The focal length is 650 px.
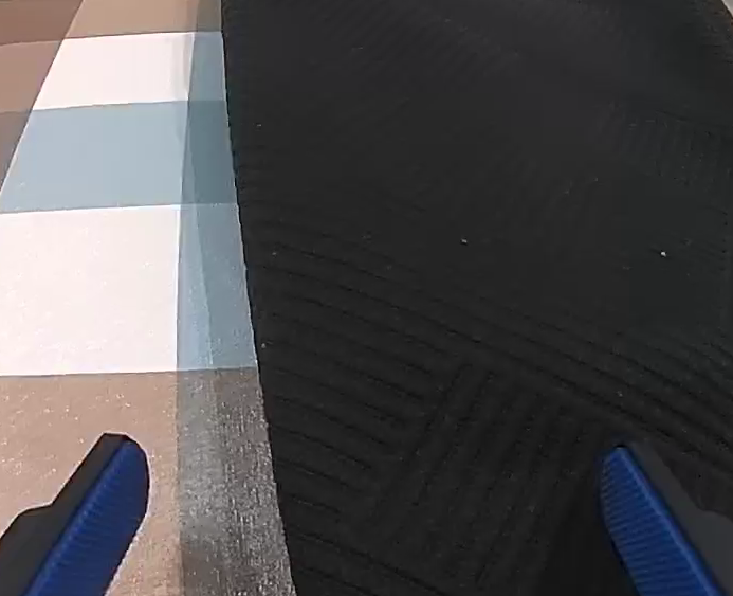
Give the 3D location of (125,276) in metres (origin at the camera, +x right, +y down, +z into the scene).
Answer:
(-0.076, -0.006, 0.194)

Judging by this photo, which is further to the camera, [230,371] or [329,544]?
[230,371]

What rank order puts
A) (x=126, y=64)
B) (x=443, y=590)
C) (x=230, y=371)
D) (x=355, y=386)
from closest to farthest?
(x=443, y=590) < (x=355, y=386) < (x=230, y=371) < (x=126, y=64)

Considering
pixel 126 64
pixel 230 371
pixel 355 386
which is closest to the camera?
pixel 355 386

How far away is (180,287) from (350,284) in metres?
0.060

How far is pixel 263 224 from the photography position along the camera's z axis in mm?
177

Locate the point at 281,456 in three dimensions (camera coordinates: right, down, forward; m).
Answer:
(-0.018, 0.034, 0.137)

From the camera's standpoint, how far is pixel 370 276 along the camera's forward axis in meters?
0.170

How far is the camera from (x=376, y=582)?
0.400 ft

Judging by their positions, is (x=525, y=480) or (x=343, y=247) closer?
(x=525, y=480)

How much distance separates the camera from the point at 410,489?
0.445 ft

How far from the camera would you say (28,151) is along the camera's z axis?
23.2cm

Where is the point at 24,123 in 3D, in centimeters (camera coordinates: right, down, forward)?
(-14.7, -7.4, 24.5)

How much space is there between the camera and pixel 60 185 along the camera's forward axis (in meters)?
0.220

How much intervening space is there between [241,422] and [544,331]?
0.082 metres

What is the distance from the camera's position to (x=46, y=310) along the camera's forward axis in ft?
0.595

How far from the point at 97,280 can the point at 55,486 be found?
7.1 cm

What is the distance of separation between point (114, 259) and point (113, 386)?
5.0cm

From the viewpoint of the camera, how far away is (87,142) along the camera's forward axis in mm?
239

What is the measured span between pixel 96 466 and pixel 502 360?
98mm

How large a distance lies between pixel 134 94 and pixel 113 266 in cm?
10.8

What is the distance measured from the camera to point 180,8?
33.2 centimetres
